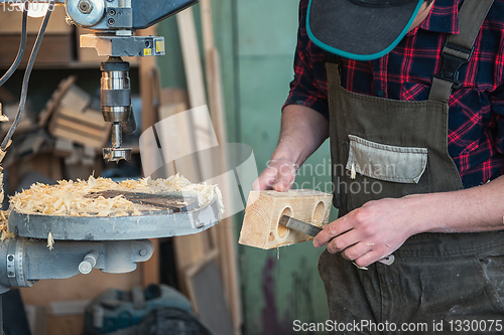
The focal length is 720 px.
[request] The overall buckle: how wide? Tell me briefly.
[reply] The overall buckle measures 3.9 centimeters across.
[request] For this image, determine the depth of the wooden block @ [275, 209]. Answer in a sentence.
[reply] From the lens, the wooden block @ [275, 209] is about 113.6 centimeters away.
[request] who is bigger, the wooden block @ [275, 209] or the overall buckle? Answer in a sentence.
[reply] When sizing up the wooden block @ [275, 209] and the overall buckle, the larger one is the wooden block.
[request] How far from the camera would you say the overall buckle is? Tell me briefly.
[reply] The scene depth at the overall buckle is 112.7 centimeters.
